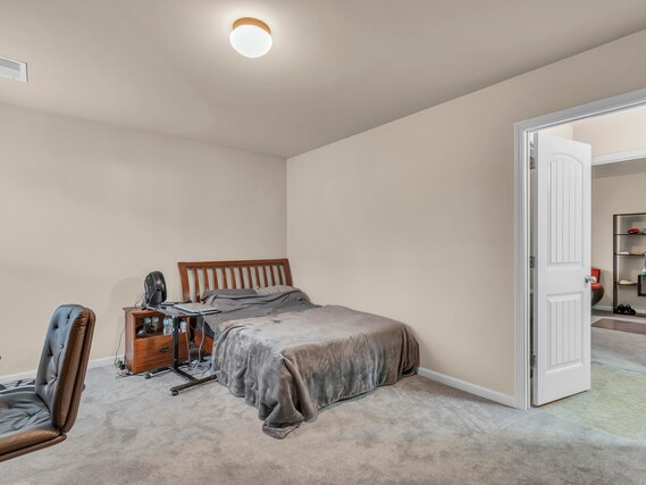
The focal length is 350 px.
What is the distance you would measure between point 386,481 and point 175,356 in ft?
7.74

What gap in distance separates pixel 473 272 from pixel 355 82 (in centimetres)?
186

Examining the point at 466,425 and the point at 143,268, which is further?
the point at 143,268

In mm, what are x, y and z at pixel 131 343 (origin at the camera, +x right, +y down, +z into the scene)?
(-1909, 1007, 3505)

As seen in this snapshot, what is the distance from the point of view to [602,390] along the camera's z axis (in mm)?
3000

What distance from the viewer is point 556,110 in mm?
2482

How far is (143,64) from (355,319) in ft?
9.13

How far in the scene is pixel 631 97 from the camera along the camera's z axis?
7.01ft

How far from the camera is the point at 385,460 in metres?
2.07

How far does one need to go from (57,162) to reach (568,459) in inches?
189

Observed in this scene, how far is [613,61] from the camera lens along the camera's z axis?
2224 mm

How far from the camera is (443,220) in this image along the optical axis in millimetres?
3217

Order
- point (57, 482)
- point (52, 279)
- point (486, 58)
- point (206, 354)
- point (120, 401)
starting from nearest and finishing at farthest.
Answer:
point (57, 482) < point (486, 58) < point (120, 401) < point (52, 279) < point (206, 354)

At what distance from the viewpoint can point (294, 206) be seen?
16.8 feet

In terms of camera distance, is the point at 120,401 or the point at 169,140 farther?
the point at 169,140

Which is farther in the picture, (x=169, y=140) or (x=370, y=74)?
(x=169, y=140)

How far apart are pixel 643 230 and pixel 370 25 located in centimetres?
710

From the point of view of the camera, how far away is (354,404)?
9.13 feet

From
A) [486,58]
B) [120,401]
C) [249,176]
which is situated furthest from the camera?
[249,176]

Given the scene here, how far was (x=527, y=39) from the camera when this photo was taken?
2.20 meters

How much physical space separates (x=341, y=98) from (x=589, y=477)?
310 cm

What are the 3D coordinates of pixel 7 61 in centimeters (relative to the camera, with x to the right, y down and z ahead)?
(-223, -128, 250)

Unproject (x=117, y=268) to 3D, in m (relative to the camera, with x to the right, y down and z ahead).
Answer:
(-2.22, 0.28, 3.80)
